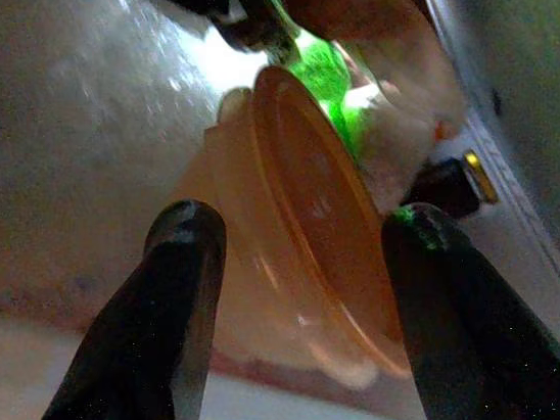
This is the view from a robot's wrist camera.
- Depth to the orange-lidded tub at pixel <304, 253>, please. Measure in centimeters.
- Approx. 12.8 centimeters.
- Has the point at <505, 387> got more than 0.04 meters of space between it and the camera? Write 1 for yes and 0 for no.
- 1
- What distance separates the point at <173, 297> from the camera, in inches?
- Approx. 2.6 inches.
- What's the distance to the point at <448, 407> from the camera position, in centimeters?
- Approx. 6.9 centimeters.
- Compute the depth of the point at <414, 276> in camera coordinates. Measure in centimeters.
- Approx. 8.4 centimeters.
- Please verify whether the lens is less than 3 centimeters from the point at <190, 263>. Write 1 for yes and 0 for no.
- 0
